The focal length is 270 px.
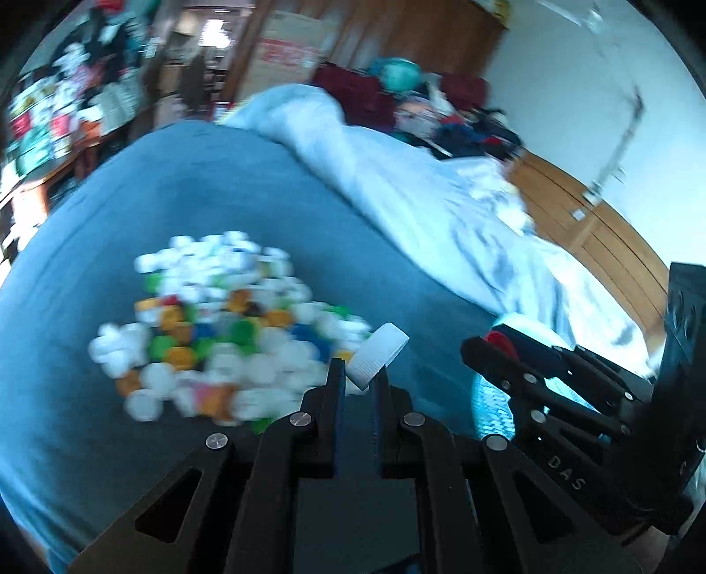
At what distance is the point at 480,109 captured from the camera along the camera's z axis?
1406 mm

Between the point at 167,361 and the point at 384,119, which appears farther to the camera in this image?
the point at 384,119

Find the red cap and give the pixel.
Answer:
[501,345]

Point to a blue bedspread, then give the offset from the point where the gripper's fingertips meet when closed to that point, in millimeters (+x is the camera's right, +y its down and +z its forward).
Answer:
(177, 177), offset (-424, -327, 373)

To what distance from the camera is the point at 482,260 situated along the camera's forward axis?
637 millimetres

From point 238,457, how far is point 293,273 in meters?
0.392

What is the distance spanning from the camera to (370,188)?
673 mm

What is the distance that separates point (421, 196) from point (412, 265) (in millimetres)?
282

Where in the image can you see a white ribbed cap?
(380, 353)

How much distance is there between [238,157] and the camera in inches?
27.64

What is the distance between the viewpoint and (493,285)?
1.995 feet

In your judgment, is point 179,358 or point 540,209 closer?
point 179,358

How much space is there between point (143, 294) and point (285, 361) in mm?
221

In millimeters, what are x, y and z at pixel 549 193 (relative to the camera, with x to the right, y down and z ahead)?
(1165, -625, 1204)

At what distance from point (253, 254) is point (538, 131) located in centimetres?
193.6

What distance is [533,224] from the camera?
107.8cm

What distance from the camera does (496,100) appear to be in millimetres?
1493

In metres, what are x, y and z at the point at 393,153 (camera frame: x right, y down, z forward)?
(0.176, -0.631, 1.048)

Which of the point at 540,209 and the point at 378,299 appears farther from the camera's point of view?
the point at 540,209

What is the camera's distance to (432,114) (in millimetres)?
1448
